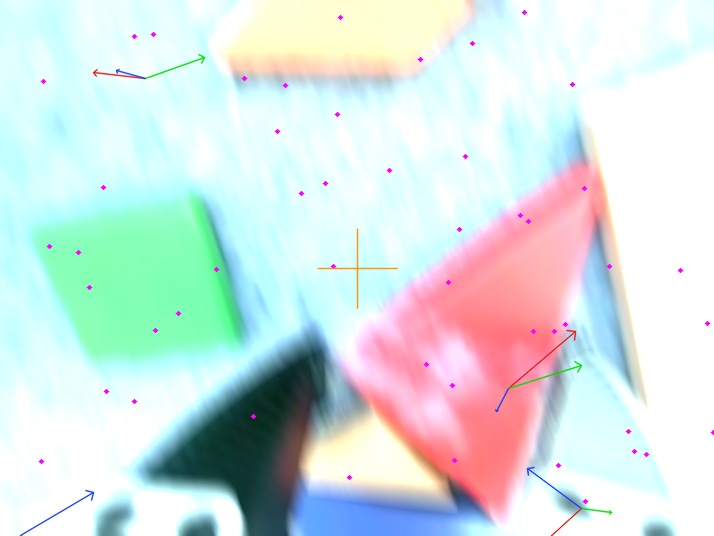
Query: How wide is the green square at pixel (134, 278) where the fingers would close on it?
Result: 3.5 cm, roughly.
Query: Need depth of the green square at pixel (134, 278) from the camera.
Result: Approximately 10.4 cm.
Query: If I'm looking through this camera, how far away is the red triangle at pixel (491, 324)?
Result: Around 10.8 cm.
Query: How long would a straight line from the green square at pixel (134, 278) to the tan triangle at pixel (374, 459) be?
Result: Best guess: 7.0 cm.
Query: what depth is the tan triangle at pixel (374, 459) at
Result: About 12.5 cm from the camera.
